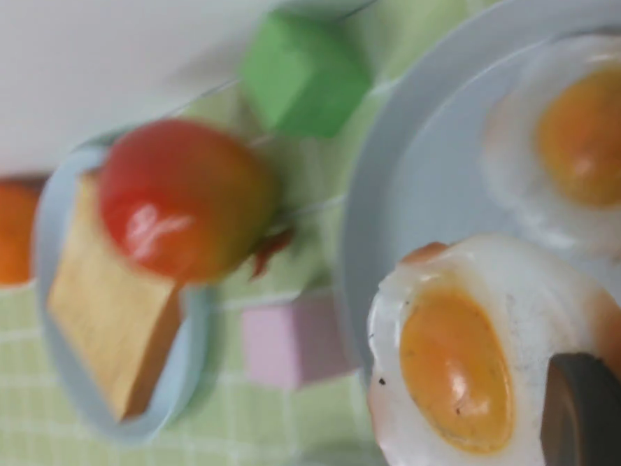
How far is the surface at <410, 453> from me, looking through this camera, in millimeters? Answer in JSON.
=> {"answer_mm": 161}
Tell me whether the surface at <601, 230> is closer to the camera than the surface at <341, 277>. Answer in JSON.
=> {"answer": true}
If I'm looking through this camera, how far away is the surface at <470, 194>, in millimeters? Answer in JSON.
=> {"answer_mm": 227}
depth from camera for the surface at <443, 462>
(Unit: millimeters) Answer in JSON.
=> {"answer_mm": 150}
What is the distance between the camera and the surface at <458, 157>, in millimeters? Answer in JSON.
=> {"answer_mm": 229}
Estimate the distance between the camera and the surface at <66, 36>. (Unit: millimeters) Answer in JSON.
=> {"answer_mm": 261}
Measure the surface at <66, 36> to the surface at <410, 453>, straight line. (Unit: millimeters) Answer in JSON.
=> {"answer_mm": 207}
